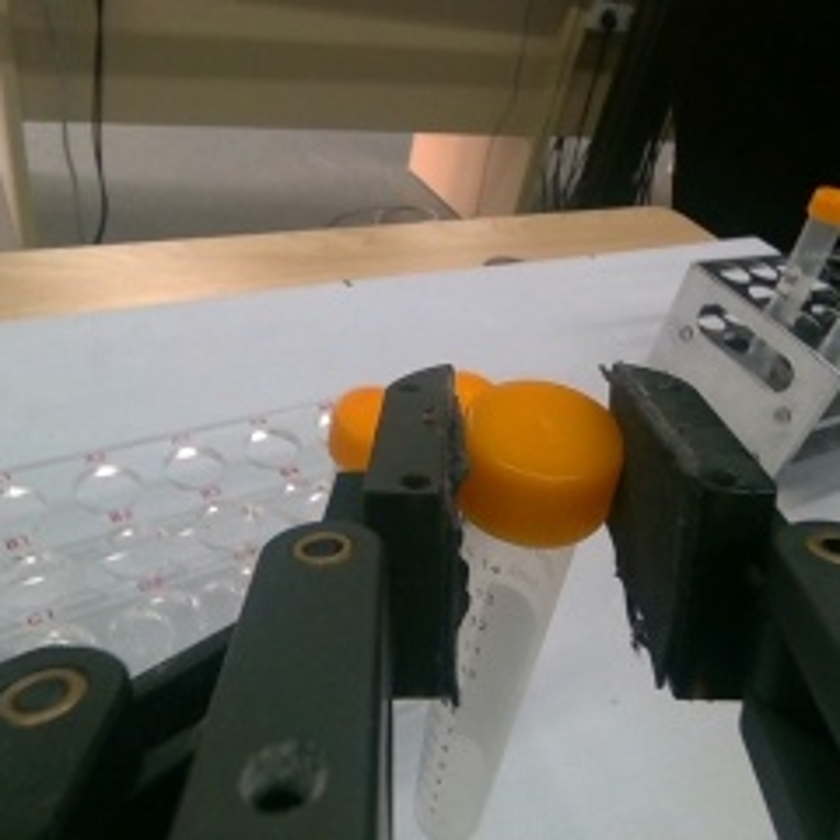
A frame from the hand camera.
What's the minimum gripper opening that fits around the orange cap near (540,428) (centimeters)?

1.9 centimeters

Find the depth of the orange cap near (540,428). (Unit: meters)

0.102 meters

